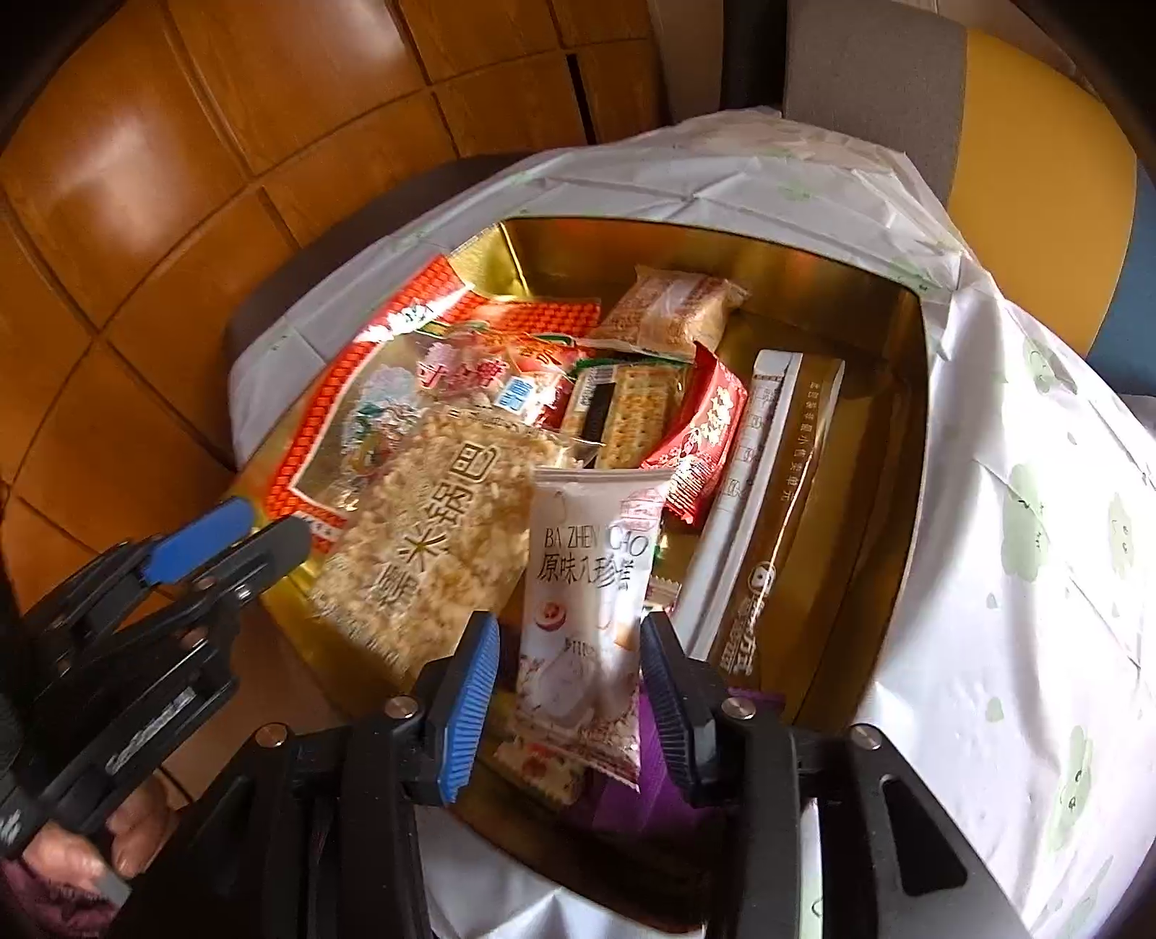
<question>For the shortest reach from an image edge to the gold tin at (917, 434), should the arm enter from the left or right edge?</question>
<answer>Right</answer>
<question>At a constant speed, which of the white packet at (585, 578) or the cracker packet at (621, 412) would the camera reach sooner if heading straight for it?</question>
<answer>The white packet</answer>
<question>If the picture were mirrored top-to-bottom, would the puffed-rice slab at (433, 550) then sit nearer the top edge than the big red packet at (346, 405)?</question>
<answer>Yes</answer>
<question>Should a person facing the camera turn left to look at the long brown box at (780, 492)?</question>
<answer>Yes</answer>
